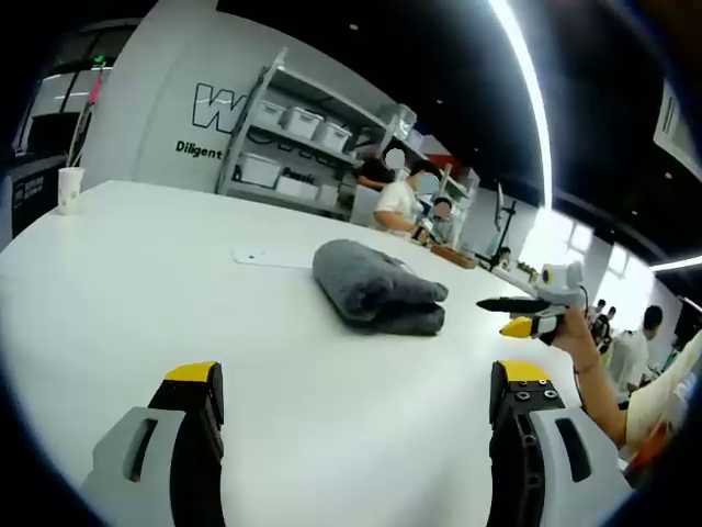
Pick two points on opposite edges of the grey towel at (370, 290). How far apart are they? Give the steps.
Real span ≈ 20.7 cm
Opposite edges: (313, 267), (443, 319)
Apparent span = sqrt((443 - 313)^2 + (319 - 267)^2) = 140 px
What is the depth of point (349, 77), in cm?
236.4
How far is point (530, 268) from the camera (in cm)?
302.7
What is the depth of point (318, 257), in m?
0.34
